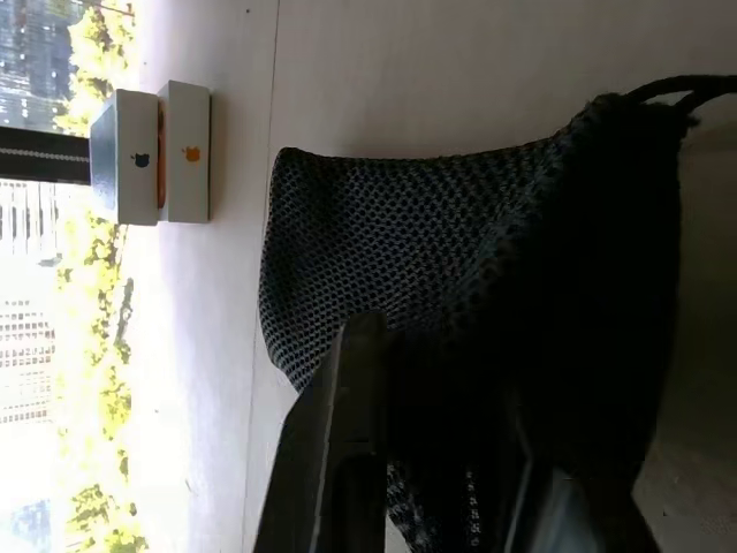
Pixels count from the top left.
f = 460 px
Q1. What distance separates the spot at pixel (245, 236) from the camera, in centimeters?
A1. 29.1

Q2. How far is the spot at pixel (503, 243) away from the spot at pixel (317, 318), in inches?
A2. 3.6

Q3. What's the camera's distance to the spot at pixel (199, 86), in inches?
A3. 13.5

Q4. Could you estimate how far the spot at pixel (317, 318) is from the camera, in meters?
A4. 0.157

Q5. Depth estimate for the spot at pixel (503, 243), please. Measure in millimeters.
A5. 76

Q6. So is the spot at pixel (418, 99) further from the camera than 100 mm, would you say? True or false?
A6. true

